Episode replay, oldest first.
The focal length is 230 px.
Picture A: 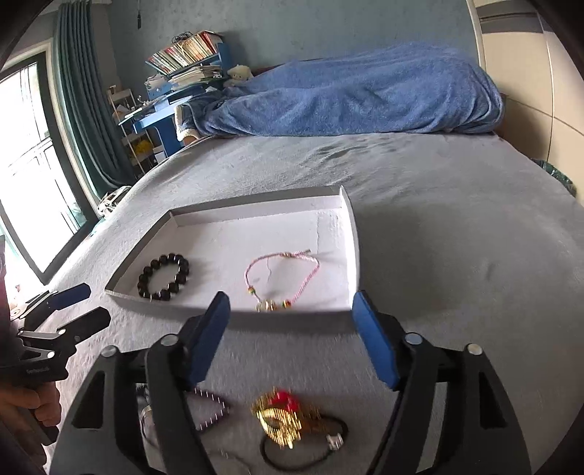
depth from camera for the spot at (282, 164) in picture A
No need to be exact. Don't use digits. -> Forty-nine centimetres.
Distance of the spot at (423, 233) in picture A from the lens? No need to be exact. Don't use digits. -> Twenty-four centimetres.
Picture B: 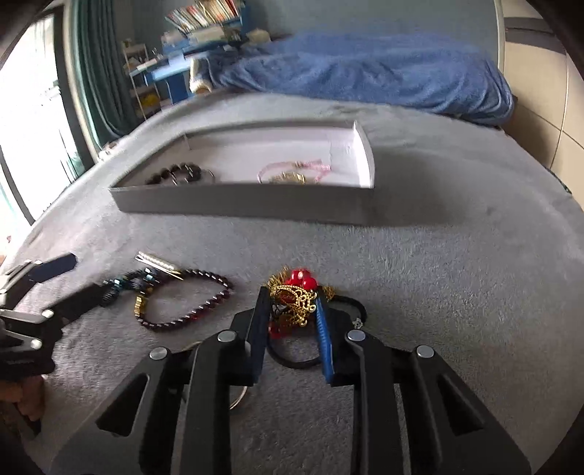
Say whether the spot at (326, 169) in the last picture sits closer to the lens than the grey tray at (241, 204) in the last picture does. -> No.
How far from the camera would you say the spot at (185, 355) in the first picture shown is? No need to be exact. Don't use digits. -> Seven centimetres.
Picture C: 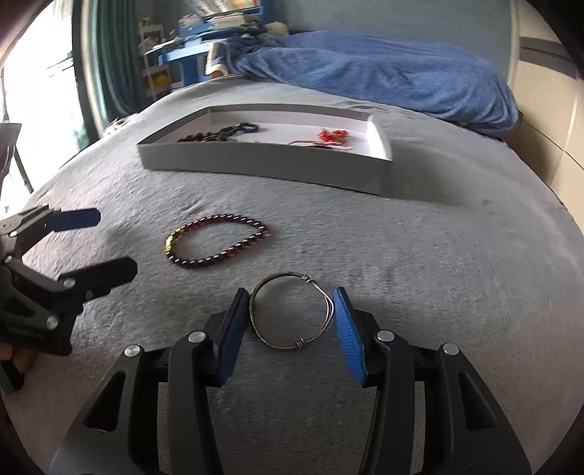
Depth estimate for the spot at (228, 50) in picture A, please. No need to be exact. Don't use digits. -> One hundred sixteen centimetres.
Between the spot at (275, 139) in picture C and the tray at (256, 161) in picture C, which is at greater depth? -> The spot at (275, 139) in picture C.
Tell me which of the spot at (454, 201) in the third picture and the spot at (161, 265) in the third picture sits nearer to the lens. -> The spot at (161, 265) in the third picture.
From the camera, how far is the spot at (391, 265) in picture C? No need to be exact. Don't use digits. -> Fourteen centimetres.
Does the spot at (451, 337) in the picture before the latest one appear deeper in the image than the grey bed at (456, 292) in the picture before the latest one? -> No.
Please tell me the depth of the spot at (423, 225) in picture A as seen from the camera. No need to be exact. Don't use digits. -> Twenty-five centimetres.
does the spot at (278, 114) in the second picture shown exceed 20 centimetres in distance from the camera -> Yes.
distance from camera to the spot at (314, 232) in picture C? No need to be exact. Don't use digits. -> Sixteen centimetres.
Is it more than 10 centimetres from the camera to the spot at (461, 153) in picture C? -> Yes.
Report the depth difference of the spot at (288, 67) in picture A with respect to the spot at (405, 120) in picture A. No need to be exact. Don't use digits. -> Twenty-six centimetres.
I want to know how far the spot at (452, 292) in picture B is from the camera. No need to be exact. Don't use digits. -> Twelve centimetres.
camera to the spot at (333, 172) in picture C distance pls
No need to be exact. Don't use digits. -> Nineteen centimetres.
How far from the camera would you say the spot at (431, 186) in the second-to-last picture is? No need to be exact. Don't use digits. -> Twenty-two centimetres.
